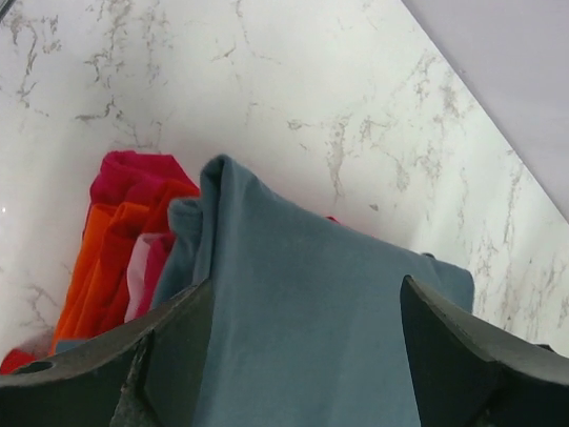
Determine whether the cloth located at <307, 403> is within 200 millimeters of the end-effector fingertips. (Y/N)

Y

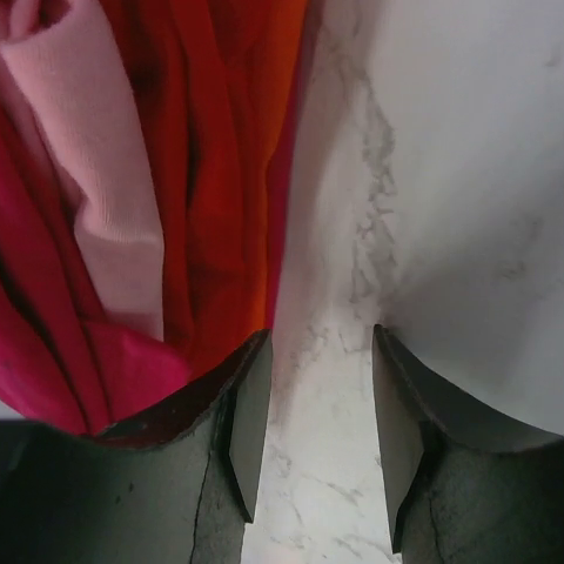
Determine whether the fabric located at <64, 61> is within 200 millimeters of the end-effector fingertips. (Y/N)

Y

